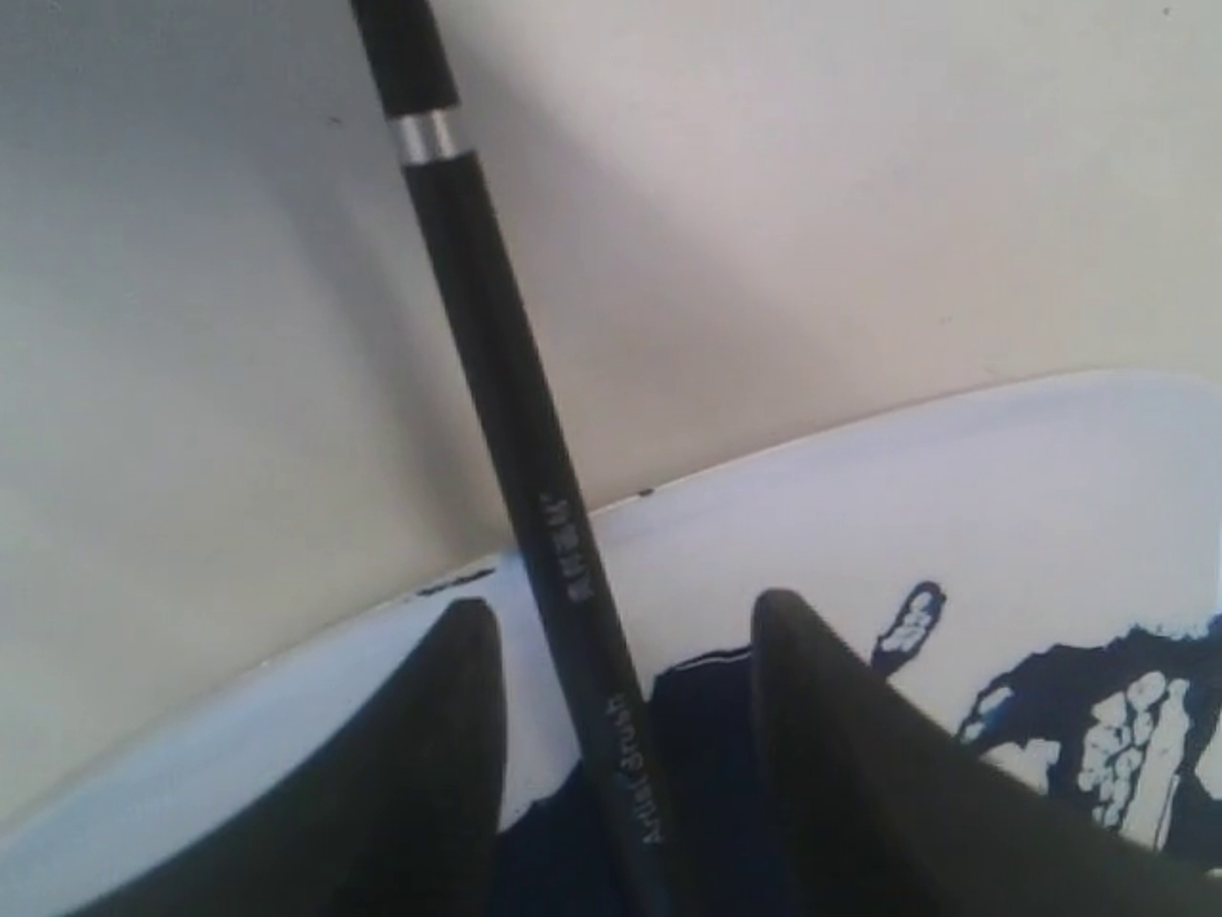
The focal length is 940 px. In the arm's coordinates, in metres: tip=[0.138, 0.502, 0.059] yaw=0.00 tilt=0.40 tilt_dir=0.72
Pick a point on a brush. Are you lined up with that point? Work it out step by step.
Brush: pixel (497, 363)
Going straight down, the gripper lands at: (581, 638)
Gap right in the picture ≈ -0.013 m
Gap up in the picture ≈ 0.040 m
Picture right, in the arm's axes = (cos(yaw), sin(yaw)) = (cos(0.00), sin(0.00)) = (1.000, 0.000)
Picture up, in the arm's axes = (-sin(yaw), cos(yaw)) = (0.000, 1.000)
Move = gap right × picture right + gap up × picture up = -0.013 × (1.000, 0.000) + 0.040 × (0.000, 1.000) = (-0.013, 0.040) m
Goal = tip + move = (0.138, 0.502) + (-0.013, 0.040) = (0.125, 0.542) m
Length of the move = √((-0.013)² + 0.040²) = 0.042 m
Lined up (within 0.02 m)? 0.042 ≥ 0.02, so no
